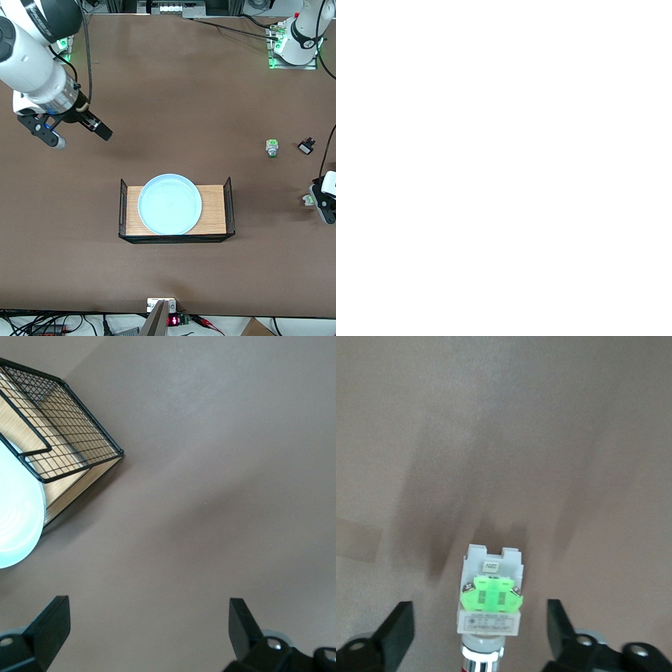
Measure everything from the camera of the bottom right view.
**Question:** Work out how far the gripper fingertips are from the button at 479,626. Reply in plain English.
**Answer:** The Euclidean distance from the gripper fingertips to the button at 479,626 is 0.9 cm.

